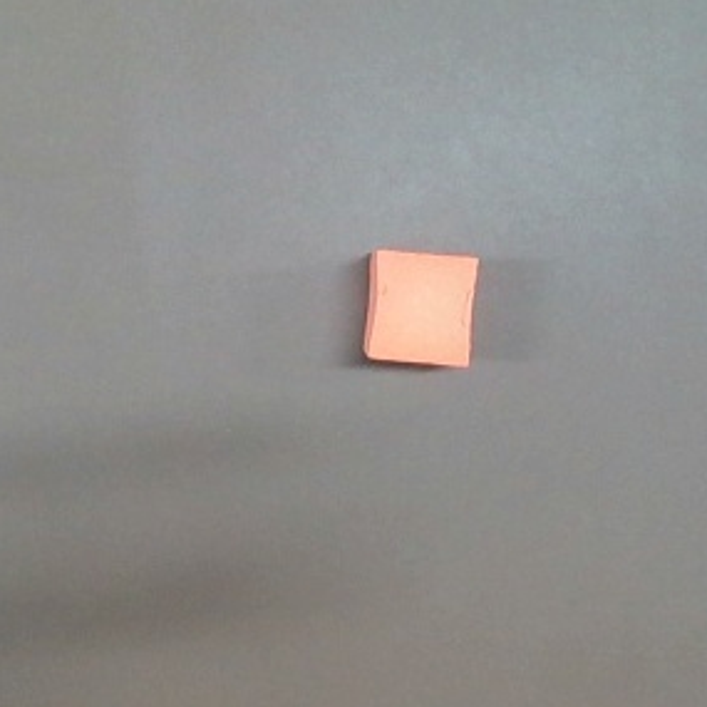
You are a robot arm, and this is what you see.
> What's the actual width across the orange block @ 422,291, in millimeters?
The true width of the orange block @ 422,291 is 59 mm.
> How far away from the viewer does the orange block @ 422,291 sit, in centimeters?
The orange block @ 422,291 has a depth from the camera of 56.8 cm.
